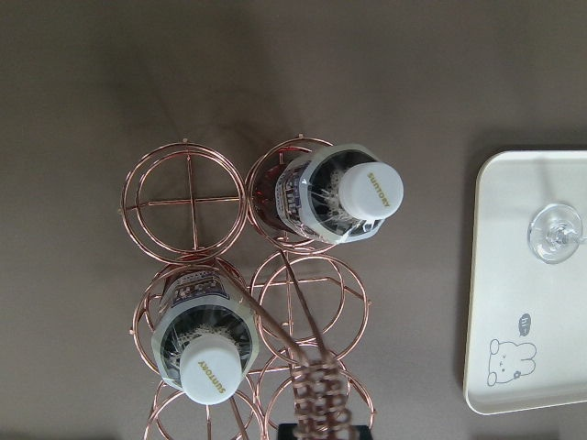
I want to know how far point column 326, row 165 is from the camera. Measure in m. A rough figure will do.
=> 0.24 metres.
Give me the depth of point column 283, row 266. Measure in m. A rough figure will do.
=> 0.44 metres.
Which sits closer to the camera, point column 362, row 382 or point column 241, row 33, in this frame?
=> Point column 241, row 33.
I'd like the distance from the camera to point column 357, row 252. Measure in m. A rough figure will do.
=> 0.45 metres.
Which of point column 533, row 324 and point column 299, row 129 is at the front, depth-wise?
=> Point column 299, row 129.
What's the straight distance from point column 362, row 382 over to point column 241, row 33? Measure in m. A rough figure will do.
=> 0.39 metres.
